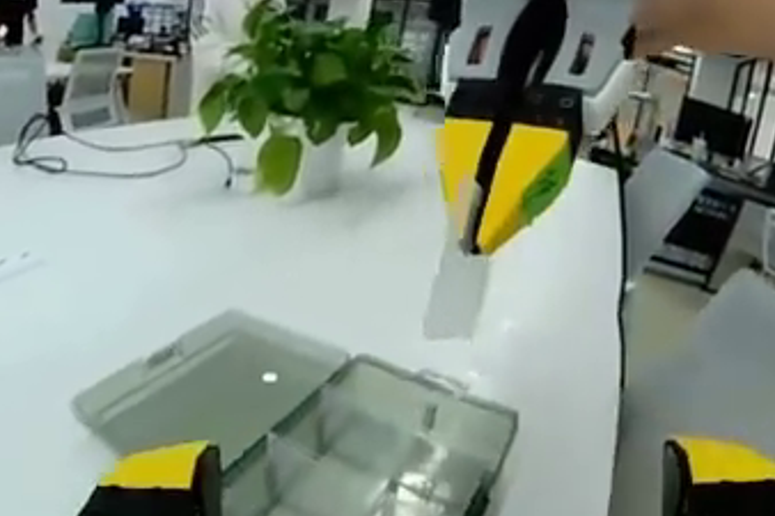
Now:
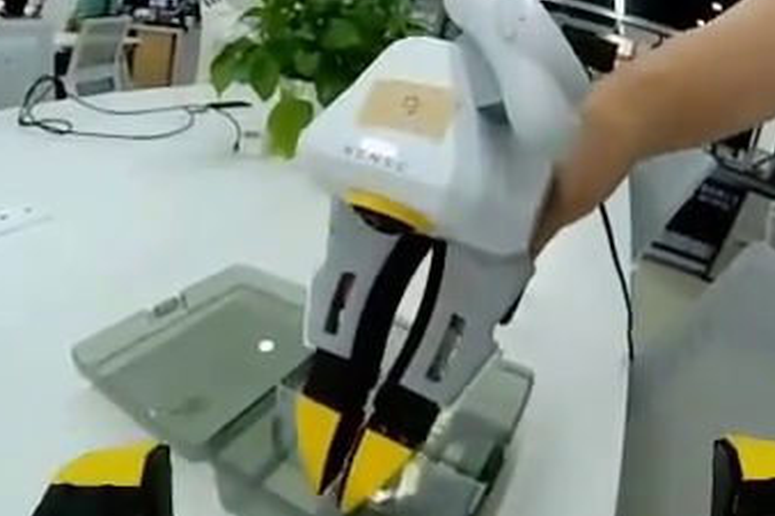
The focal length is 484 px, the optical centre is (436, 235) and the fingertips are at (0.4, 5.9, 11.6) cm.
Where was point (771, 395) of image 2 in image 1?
[756, 429]
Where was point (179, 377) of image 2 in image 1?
[176, 424]
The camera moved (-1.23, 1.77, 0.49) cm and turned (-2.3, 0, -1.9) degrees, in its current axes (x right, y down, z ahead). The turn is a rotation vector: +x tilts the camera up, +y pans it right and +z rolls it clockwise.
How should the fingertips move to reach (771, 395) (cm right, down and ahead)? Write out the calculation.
Same point in image 1: (756, 429)
Lens distortion: too large to triangulate
Depth by eye ≈ 23.1 cm
Right of the camera ≈ 20.4 cm
Down from the camera ≈ 9.7 cm
Offset = (right, down, depth) − fingertips = (20.4, 9.7, 23.1) − (0.4, 5.9, 11.6) = (20.0, 3.8, 11.5) cm
Between the fingers? no
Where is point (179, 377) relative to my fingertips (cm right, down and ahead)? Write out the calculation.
Same point in image 1: (176, 424)
Lens distortion: too large to triangulate
Depth by eye ≈ 23.4 cm
Right of the camera ≈ -14.3 cm
Down from the camera ≈ 7.9 cm
Offset = (right, down, depth) − fingertips = (-14.3, 7.9, 23.4) − (0.4, 5.9, 11.6) = (-14.7, 2.0, 11.8) cm
Between the fingers? no
